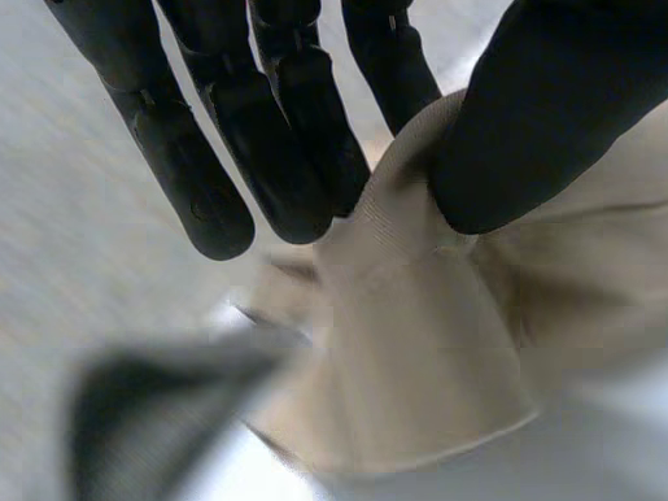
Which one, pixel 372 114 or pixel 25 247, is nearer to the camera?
pixel 25 247

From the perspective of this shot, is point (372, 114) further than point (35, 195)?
Yes

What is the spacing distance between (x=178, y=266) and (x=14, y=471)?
0.893 feet

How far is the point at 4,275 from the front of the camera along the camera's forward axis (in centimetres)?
54.2

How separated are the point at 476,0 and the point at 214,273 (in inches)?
21.82

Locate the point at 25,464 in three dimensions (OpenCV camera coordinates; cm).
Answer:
(-33.0, 22.9, 55.5)

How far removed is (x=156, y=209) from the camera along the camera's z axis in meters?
0.595

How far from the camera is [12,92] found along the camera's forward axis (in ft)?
1.766

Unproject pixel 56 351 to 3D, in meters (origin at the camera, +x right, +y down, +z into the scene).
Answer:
(-0.301, 0.109, 0.563)

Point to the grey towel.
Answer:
(134, 447)

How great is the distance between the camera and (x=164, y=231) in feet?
1.968

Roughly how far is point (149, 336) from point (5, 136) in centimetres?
25.9

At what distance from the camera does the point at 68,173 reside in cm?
56.1

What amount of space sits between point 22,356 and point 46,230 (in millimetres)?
136

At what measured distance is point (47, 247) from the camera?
1.824ft

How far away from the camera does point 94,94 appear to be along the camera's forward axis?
0.567 metres

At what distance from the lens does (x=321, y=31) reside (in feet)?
2.180

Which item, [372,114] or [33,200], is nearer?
[33,200]
